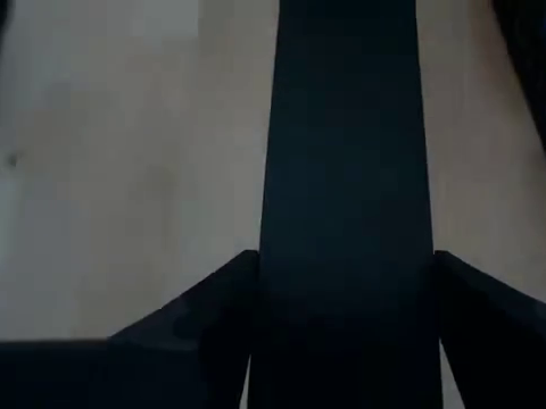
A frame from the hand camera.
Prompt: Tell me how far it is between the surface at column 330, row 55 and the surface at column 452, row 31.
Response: 177 mm

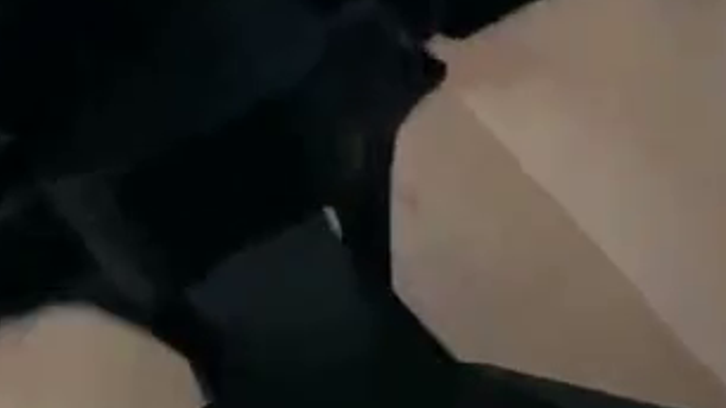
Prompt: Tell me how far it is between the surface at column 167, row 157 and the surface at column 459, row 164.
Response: 240 mm

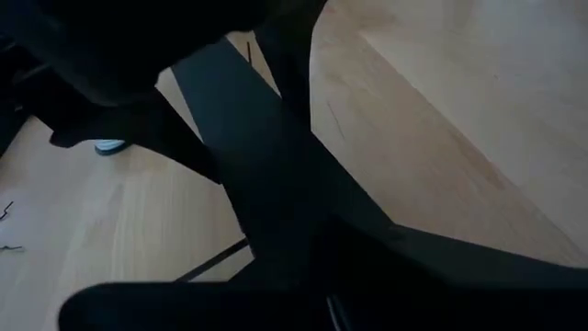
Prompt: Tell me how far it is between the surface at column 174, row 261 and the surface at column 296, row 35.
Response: 157 mm

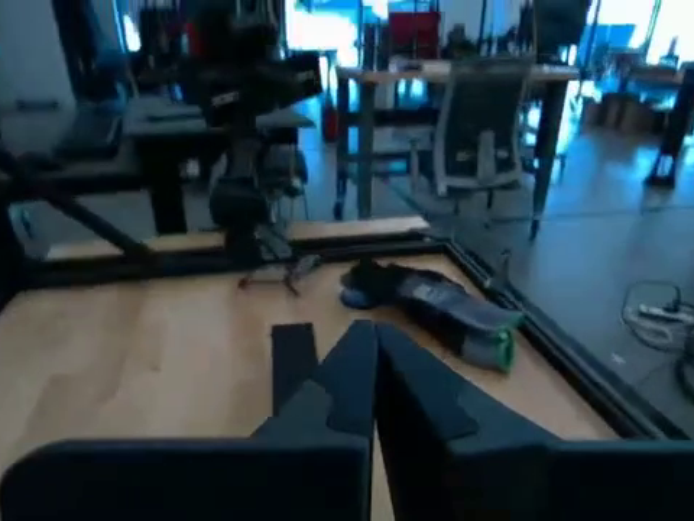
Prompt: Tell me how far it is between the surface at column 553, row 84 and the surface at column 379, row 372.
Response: 3541 mm

